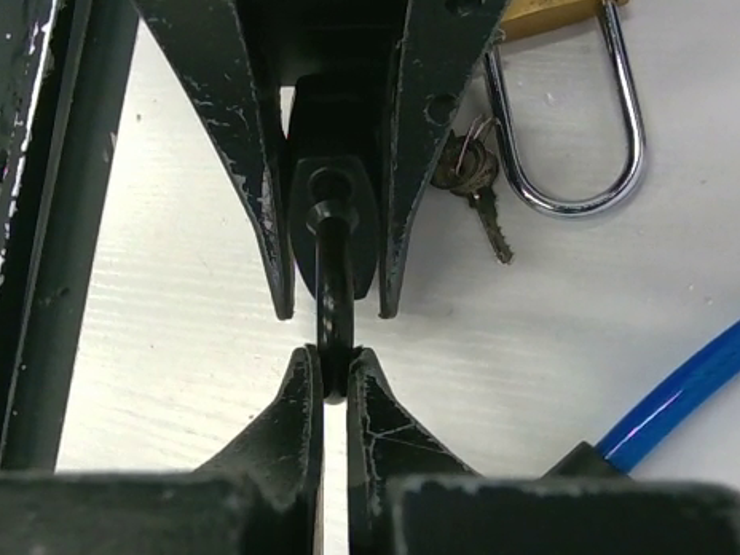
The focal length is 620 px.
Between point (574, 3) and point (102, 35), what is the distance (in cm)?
20.2

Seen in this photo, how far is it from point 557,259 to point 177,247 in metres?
0.146

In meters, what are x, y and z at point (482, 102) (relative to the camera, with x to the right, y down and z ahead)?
(0.040, -0.062, 0.224)

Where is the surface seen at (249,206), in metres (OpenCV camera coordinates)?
(-0.033, -0.020, 0.172)

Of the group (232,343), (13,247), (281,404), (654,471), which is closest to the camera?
(281,404)

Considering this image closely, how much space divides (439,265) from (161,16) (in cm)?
12.8

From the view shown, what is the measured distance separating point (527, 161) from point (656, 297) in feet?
0.204

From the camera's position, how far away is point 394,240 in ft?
0.590

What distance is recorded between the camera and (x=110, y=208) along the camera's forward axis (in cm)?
26.0

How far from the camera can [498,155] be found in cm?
22.2

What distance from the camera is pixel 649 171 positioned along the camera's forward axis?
20.9 cm

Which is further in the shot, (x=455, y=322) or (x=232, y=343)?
(x=232, y=343)

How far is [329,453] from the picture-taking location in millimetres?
84

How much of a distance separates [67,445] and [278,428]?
19.8 cm

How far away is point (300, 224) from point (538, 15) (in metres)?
0.114

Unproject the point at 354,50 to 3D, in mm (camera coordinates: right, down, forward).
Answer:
(-4, -63, 173)

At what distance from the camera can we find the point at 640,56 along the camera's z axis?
0.704 feet

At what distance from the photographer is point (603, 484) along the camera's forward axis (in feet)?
0.116

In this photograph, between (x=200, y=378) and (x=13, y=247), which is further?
(x=13, y=247)

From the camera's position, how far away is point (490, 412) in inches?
8.32

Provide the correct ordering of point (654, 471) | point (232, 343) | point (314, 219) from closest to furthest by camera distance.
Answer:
1. point (314, 219)
2. point (654, 471)
3. point (232, 343)

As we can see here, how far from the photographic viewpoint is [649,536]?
33 millimetres
